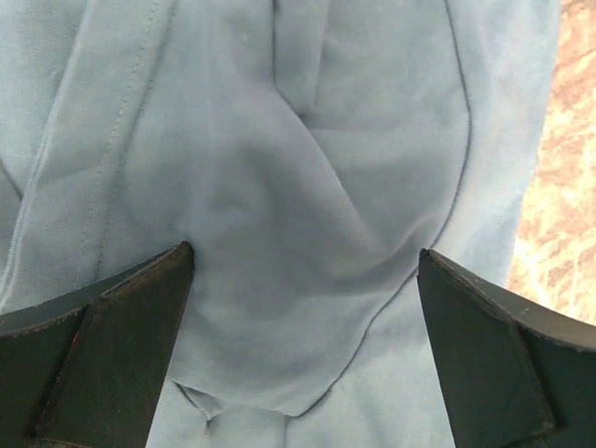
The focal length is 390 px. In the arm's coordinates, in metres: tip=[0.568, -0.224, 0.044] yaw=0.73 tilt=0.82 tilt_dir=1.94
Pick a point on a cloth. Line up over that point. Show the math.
Cloth: pixel (315, 124)
Going straight down, the gripper lands at: (297, 251)
Offset right in the image ≈ 0.007 m
Offset up in the image ≈ 0.050 m
Image right, in the arm's axes = (cos(yaw), sin(yaw)) = (cos(0.73), sin(0.73)) = (0.745, 0.667)
Image up, in the arm's axes = (-sin(yaw), cos(yaw)) = (-0.667, 0.745)
Move = offset right × image right + offset up × image up = 0.007 × (0.745, 0.667) + 0.050 × (-0.667, 0.745) = (-0.028, 0.042) m
New position = tip + move = (0.568, -0.224) + (-0.028, 0.042) = (0.540, -0.182) m
Distance to move = √((-0.028)² + 0.042²) = 0.050 m
Lined up before the move (within 0.02 m)? 0.050 ≥ 0.02, so no
